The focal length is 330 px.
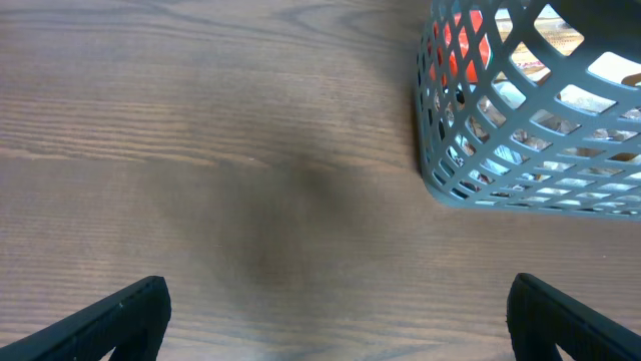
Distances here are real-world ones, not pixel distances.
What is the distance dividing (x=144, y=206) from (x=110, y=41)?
25.5cm

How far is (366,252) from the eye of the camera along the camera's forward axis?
0.341 meters

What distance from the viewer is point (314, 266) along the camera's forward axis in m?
0.330

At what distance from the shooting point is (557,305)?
0.068 m

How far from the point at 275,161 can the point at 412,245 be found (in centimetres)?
17.8

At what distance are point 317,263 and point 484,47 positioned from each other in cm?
23.7

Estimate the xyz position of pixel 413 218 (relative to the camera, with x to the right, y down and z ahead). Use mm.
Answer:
(100, 41, 362)

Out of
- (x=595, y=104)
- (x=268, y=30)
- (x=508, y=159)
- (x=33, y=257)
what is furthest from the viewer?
(x=268, y=30)

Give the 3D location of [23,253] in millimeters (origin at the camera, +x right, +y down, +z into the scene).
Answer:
(-289, 69, 311)

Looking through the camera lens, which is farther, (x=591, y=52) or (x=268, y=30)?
(x=268, y=30)

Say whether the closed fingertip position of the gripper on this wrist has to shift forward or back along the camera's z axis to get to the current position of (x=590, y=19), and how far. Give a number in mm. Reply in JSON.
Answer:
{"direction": "forward", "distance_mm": 45}

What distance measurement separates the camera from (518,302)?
0.074 metres

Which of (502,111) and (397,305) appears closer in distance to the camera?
(502,111)

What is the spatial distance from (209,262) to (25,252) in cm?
17.6

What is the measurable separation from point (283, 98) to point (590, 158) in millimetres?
319

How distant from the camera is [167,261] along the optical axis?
1.050ft

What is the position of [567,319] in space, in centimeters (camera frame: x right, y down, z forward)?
(5.0, 2.8, 6.6)

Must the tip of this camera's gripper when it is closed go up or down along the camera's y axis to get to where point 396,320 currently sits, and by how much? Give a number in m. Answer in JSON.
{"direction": "down", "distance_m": 0.101}

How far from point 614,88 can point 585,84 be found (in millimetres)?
12

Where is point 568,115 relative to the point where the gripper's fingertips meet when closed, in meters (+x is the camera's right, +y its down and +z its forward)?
(0.138, -0.070, 0.085)

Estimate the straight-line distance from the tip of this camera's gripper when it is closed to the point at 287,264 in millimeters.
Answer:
241

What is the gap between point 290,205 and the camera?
35.7 centimetres

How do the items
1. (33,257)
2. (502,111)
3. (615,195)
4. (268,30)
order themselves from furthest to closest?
(268,30) > (33,257) > (615,195) > (502,111)

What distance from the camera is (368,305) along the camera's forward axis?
31.8 cm

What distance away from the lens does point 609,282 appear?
13.72 inches

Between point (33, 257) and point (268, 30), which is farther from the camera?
point (268, 30)

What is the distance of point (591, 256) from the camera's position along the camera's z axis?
35.9 cm
